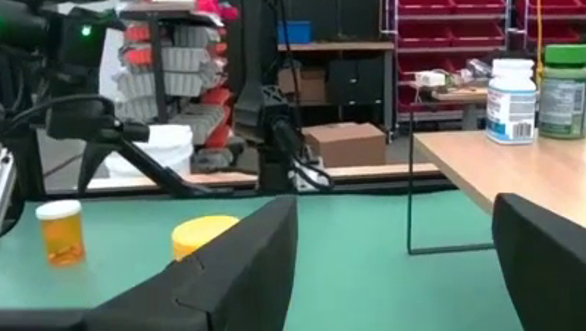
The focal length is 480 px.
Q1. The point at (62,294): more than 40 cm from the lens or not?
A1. yep

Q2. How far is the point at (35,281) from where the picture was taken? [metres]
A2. The distance from the camera to the point at (35,281) is 0.543 m.

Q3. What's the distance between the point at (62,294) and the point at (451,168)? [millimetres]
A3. Measured in 3D, the distance from the point at (62,294) to the point at (451,168) is 404 mm.

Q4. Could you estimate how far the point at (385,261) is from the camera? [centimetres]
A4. From where the picture was taken, the point at (385,261) is about 53.7 cm away.

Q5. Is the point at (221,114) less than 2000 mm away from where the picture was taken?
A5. nope

